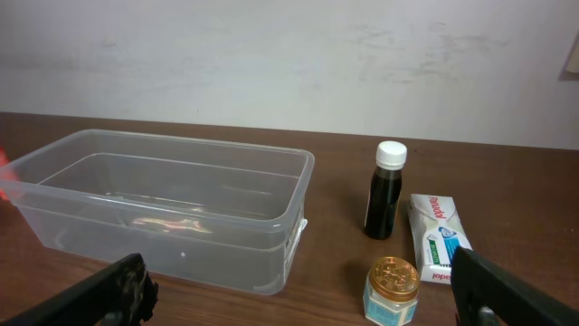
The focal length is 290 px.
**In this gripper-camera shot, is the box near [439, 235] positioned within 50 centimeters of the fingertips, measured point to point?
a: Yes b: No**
a

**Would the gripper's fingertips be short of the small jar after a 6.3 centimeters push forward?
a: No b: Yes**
b

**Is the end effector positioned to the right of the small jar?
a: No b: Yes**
a

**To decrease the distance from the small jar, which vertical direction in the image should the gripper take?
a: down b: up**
a

